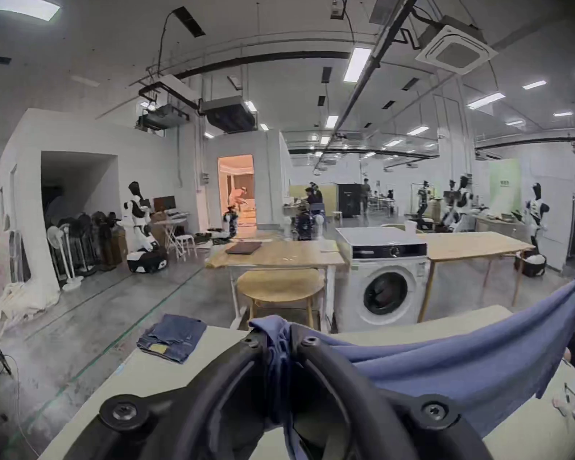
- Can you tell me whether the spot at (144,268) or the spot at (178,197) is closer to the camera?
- The spot at (144,268).
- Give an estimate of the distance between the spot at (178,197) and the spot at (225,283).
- Approx. 3.98m.
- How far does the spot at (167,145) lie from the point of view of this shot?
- Approx. 4.98m.
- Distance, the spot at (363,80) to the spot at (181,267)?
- Approx. 5.20m.
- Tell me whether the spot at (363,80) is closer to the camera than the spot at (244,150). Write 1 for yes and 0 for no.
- 1
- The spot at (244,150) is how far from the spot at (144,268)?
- Approx. 4.41m.
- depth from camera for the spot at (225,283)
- Approx. 2.64m.
